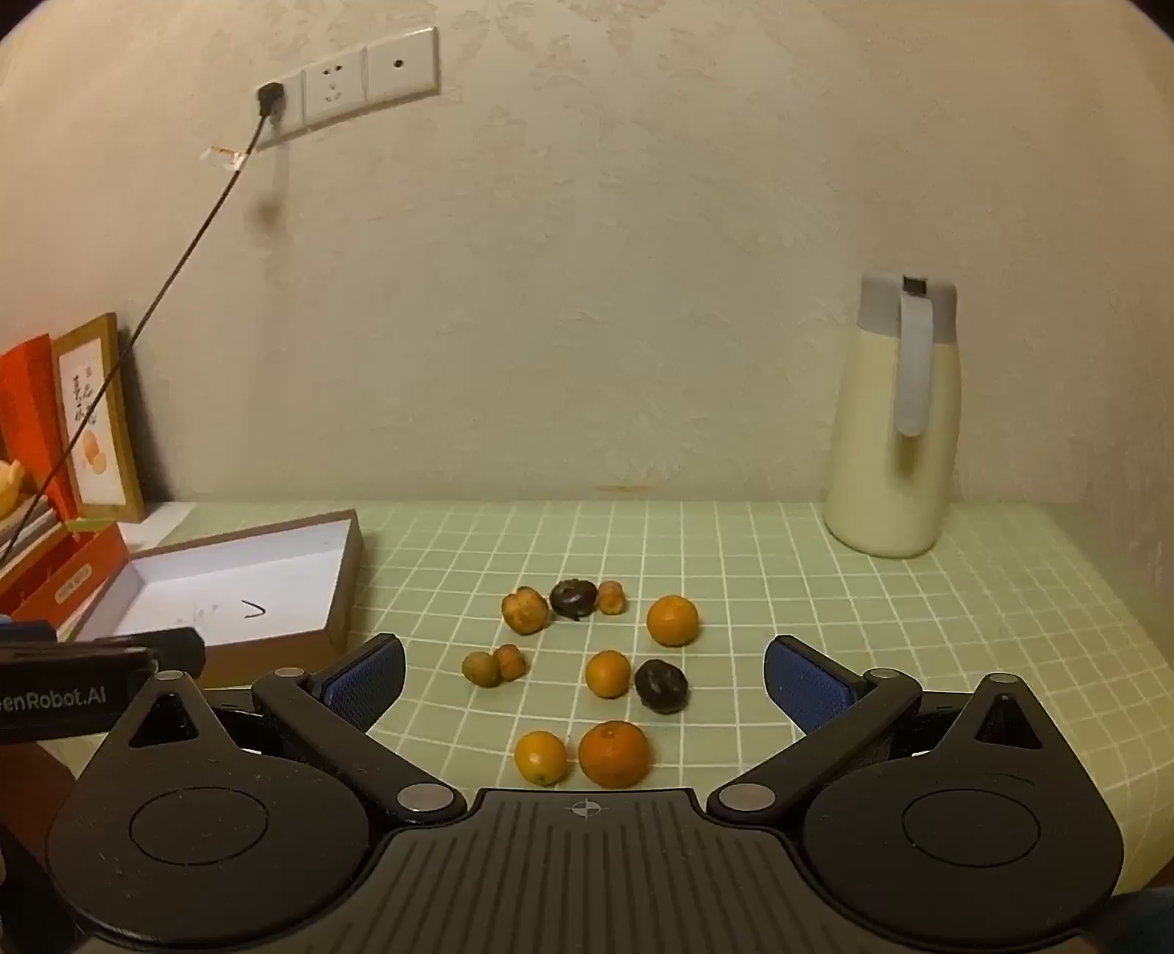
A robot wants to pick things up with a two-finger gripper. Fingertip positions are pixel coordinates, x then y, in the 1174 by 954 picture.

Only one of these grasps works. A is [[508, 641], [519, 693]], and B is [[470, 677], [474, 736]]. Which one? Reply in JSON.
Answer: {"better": "A", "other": "finger_hits_object"}

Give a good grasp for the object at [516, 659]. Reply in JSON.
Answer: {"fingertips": [[454, 687], [535, 655]]}

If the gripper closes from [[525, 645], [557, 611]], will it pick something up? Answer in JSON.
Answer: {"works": false, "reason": "slips"}

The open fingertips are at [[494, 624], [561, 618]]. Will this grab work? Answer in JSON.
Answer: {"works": true}

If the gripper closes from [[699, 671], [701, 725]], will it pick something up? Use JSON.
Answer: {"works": false, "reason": "misses"}

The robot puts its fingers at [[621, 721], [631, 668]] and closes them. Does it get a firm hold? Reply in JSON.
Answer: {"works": false, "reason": "slips"}

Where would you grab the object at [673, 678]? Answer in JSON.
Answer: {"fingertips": [[626, 707], [699, 691]]}

